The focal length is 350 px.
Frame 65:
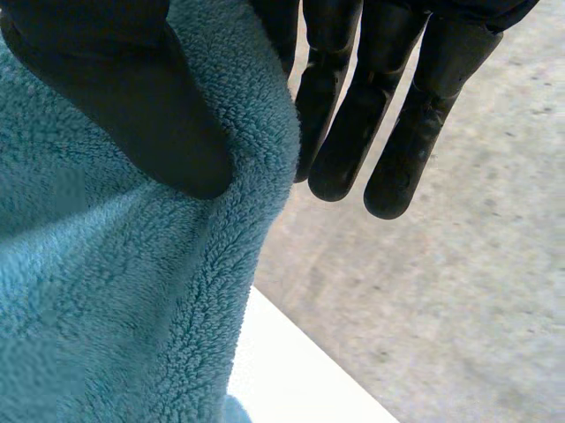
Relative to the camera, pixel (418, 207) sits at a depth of 63.6cm.
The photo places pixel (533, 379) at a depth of 53.1cm.
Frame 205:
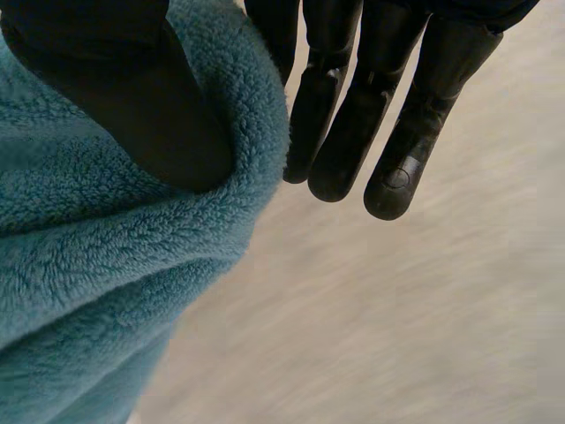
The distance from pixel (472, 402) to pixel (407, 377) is 9.9cm.
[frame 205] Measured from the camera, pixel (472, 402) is 51.9cm away.
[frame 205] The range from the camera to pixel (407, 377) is 53.4cm.
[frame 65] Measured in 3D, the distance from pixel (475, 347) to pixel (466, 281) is 10.8cm.
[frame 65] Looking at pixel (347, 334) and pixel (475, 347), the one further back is pixel (347, 334).
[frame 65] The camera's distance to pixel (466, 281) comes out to 58.5cm.
